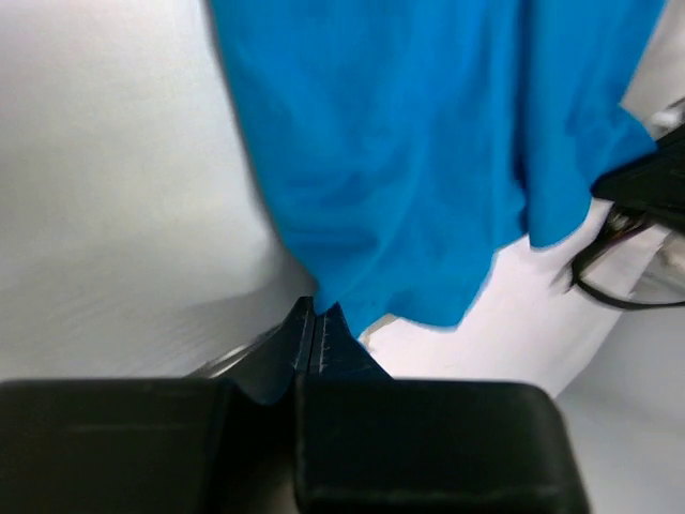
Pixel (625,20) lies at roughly 21.3 cm from the camera.
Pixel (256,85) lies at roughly 10.7 cm from the camera.
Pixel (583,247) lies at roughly 37.7 cm from the camera.
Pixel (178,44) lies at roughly 9.2 cm from the camera.
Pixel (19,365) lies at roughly 10.9 cm from the camera.
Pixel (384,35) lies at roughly 12.5 cm from the camera.
